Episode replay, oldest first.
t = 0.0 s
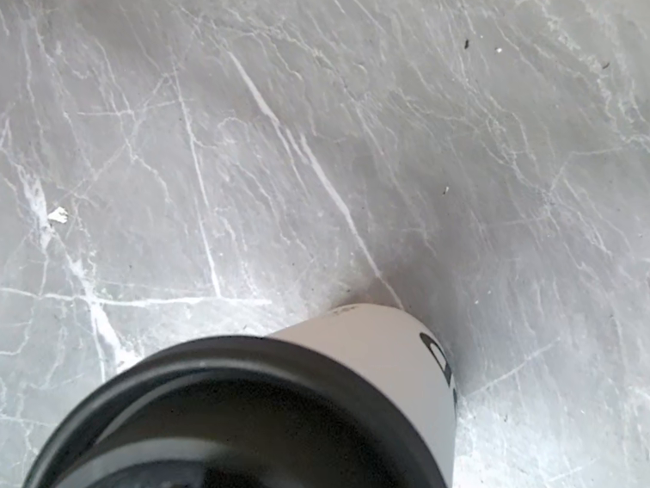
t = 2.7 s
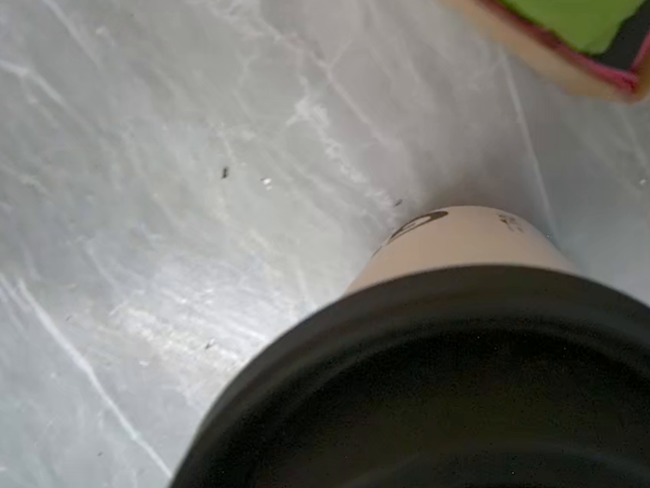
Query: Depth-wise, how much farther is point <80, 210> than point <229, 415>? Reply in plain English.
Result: Something like 4.9 inches.
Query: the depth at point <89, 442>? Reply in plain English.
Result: 8.7 inches from the camera.
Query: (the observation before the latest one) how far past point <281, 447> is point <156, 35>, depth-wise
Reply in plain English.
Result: About 5.4 inches.
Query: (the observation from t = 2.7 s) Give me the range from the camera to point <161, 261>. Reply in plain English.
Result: 7.9 inches from the camera.
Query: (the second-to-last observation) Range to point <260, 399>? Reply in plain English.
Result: About 4.6 inches from the camera.
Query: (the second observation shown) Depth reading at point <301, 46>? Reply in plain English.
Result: 6.8 inches, roughly.
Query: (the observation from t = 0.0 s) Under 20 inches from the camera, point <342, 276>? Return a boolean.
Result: True
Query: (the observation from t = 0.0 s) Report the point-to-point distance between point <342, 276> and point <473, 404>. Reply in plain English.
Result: Roughly 2.6 inches.
